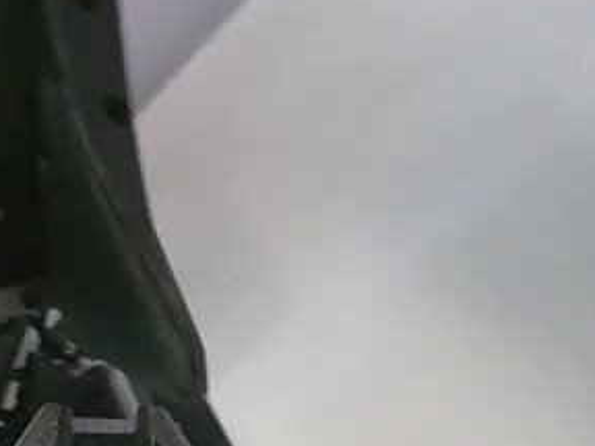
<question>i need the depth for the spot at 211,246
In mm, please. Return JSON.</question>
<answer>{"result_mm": 560}</answer>
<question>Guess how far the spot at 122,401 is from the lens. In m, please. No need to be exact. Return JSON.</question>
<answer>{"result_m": 0.52}</answer>
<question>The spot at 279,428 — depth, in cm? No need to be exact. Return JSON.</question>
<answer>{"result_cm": 45}</answer>
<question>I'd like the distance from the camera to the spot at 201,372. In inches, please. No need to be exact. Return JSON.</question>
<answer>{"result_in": 7}</answer>
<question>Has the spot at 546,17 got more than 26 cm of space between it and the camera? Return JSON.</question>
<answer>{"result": true}</answer>
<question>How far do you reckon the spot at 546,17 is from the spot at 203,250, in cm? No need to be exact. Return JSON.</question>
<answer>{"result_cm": 23}</answer>
